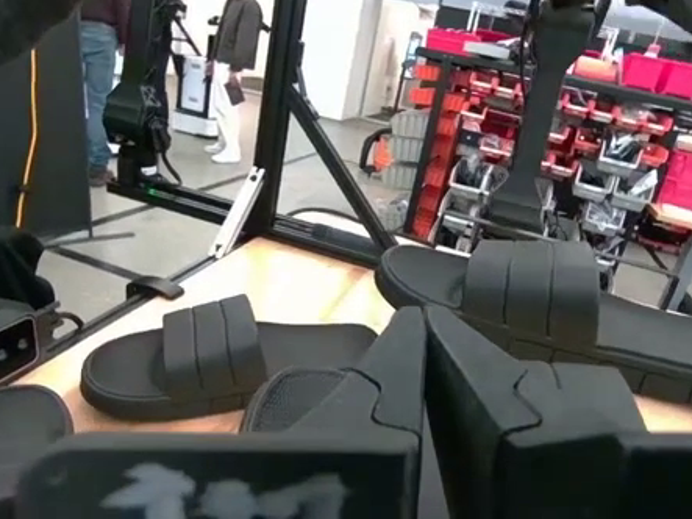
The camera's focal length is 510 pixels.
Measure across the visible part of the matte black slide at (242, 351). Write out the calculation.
True span ≈ 24.0 cm
Endpoints: (81, 392), (348, 325)
Span in pixels = √((348 - 81)² + (392 - 325)²) = 275 px
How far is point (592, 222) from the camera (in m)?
2.053
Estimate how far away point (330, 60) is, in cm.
472.4
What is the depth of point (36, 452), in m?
0.289
